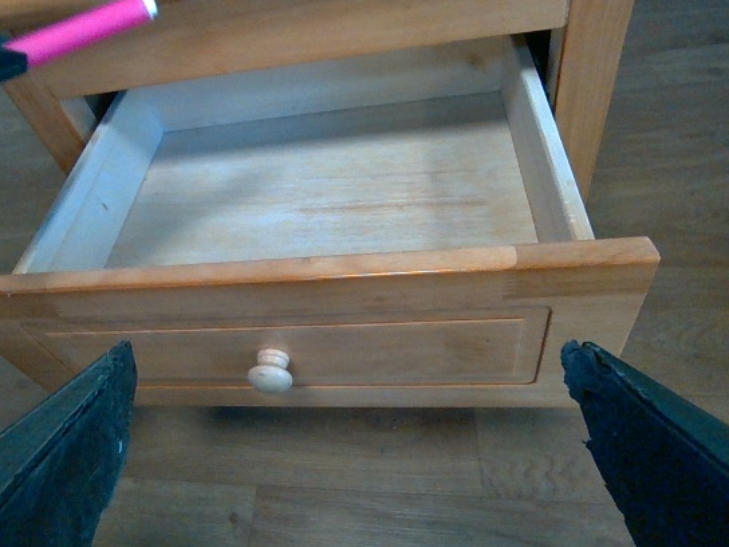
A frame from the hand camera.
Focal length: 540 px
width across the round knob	2.2 cm
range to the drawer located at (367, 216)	41.1 cm
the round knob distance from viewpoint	29.0 cm
